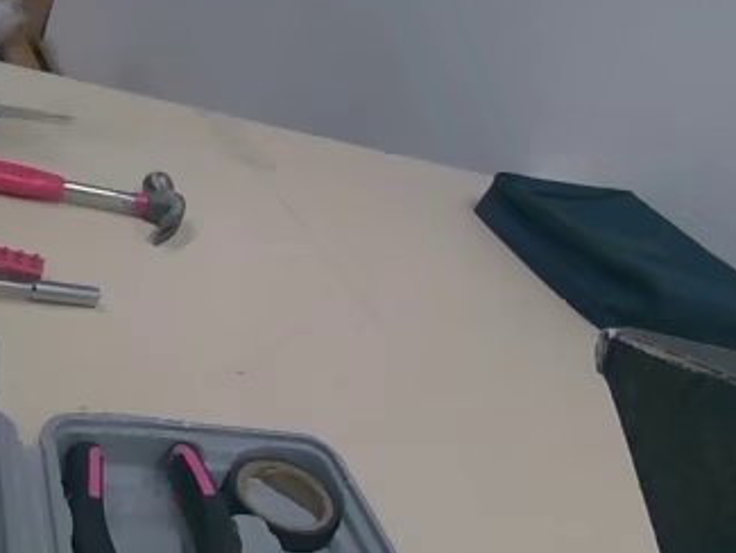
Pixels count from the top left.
Query: I need the actual distance from the spot at pixel (x=644, y=273) to the spot at pixel (x=150, y=198), not the on-screen one. Use a full sentence.
Result: The distance from the spot at pixel (x=644, y=273) to the spot at pixel (x=150, y=198) is 14.3 in.
Query: Quick check: how far is the spot at pixel (x=734, y=456) from the spot at pixel (x=12, y=196)? Use a full sentence.
Result: As the crow flies, the spot at pixel (x=734, y=456) to the spot at pixel (x=12, y=196) is 18.2 in.
Query: Assess if the spot at pixel (x=114, y=264) is at a larger distance from the camera than the spot at pixel (x=626, y=302).
Result: no
Query: How far would I have to move to get from the spot at pixel (x=626, y=302) to the spot at pixel (x=259, y=434) in a straight line? Use a full sentence.
Result: The spot at pixel (x=259, y=434) lies at a distance from the spot at pixel (x=626, y=302) of about 16.1 in.
Query: Please identify which of the spot at pixel (x=644, y=273) and the spot at pixel (x=12, y=196) is nearest the camera. Use a full sentence.
Result: Comparing the spot at pixel (x=644, y=273) and the spot at pixel (x=12, y=196), the smaller distance from the camera belongs to the spot at pixel (x=12, y=196).
